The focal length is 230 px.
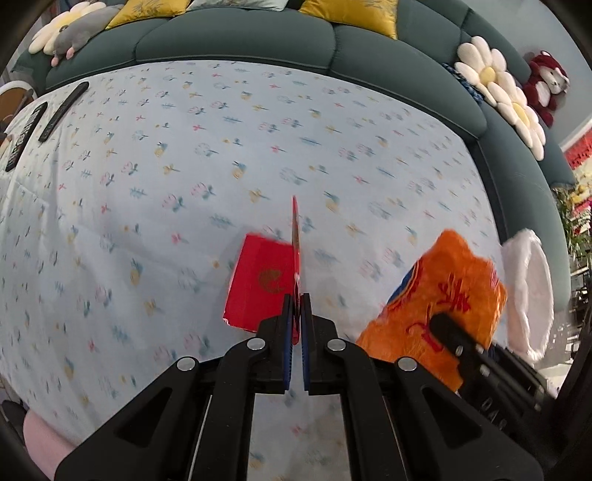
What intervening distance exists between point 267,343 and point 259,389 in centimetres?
1.7

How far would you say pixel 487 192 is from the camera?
623 mm

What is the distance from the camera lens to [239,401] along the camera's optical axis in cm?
4.6

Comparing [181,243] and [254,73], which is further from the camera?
[254,73]

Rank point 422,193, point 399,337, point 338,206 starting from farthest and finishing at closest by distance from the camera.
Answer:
point 422,193 → point 338,206 → point 399,337

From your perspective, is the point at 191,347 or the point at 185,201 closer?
the point at 191,347

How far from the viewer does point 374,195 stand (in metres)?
0.237

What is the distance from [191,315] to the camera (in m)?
0.159

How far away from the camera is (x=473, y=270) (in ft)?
0.372

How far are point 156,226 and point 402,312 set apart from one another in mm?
213

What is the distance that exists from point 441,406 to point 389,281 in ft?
0.558

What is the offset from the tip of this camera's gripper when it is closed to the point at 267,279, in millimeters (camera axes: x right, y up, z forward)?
(-19, 9, 19)

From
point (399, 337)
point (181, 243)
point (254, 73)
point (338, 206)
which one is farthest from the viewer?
point (254, 73)

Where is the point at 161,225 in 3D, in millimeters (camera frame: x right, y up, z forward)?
(-121, 13, 178)

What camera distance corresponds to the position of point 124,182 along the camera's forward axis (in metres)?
0.182

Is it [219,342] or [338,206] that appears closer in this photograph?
[219,342]

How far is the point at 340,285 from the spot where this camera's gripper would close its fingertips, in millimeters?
74

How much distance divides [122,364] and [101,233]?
4.85 inches

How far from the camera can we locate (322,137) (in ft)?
0.829

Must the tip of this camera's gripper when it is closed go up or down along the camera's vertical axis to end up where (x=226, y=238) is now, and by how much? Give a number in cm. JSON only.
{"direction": "up", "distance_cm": 3.7}

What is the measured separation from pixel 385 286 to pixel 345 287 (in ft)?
0.138

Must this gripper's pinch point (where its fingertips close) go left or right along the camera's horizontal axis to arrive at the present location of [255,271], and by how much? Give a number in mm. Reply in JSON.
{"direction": "left", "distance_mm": 27}

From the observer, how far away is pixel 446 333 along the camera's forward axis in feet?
0.381

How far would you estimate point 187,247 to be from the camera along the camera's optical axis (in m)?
0.177

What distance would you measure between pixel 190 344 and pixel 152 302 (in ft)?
0.152

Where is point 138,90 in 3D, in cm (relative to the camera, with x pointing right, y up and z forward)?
(-24.6, 23.2, 23.0)

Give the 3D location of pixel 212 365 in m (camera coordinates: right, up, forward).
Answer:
(-0.028, -0.042, 0.065)
